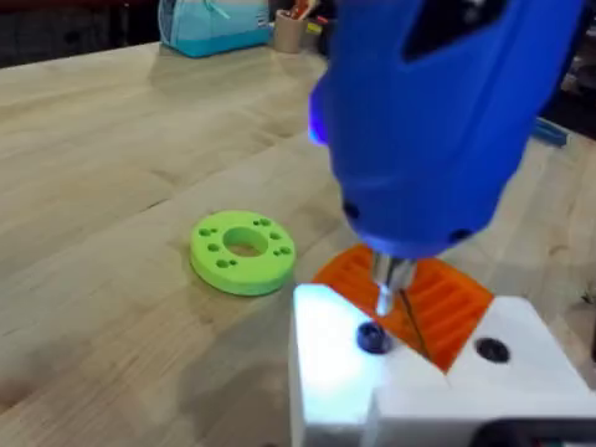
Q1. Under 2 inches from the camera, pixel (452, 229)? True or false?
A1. false

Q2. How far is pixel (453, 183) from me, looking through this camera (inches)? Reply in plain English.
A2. Estimated at 3.8 inches.

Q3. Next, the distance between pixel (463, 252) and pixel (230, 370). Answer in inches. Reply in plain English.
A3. I get 10.9 inches.

